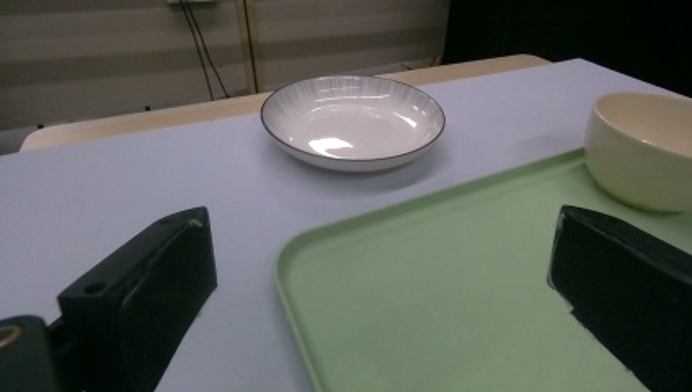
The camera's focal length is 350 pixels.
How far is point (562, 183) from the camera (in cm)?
31.1
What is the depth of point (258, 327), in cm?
20.2
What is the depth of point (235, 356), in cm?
18.8
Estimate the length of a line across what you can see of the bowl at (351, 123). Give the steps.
True size ≈ 17.2 cm
Edge pixels: (263, 123), (444, 123)
Apparent size = 444 - 263 = 181 px
